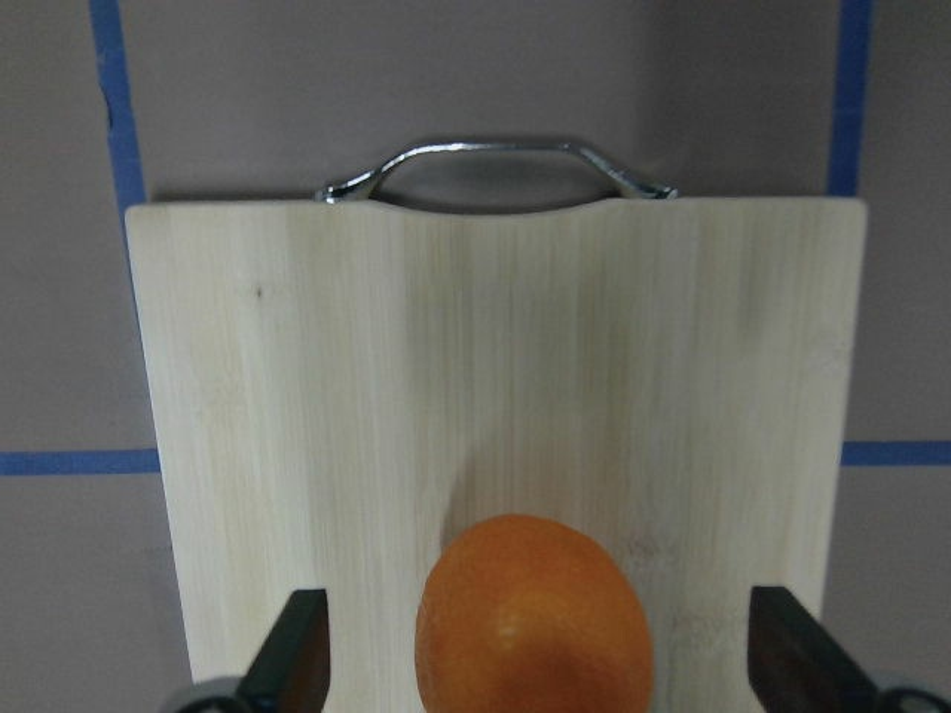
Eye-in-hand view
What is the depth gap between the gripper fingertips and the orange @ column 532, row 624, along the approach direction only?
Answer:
That'd be 1.1 in.
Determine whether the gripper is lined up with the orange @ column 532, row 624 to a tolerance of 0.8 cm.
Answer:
No
